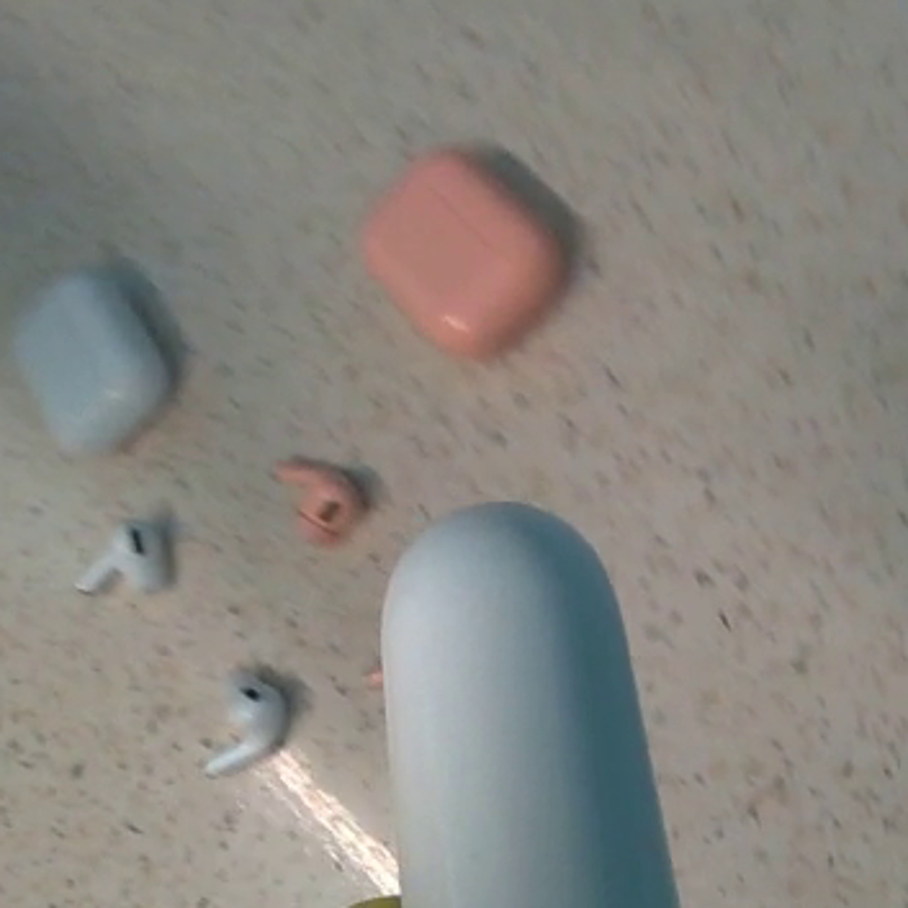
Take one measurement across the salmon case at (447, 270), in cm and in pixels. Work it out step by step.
Real span ~ 4.2 cm
Opposite edges: (406, 312), (517, 201)
Span in pixels = sqrt((517 - 406)**2 + (312 - 201)**2) = 157 px
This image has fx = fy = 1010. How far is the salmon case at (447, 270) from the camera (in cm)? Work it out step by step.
Depth = focal length * real span / span in pixels = 1010 * 4.2 / 157 = 27.0 cm
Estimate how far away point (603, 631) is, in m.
0.09
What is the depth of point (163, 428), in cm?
31.9
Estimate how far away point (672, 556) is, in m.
0.25
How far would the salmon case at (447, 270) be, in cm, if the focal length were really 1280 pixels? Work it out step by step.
Depth = focal length * real span / span in pixels = 1280 * 4.2 / 157 = 34.2 cm
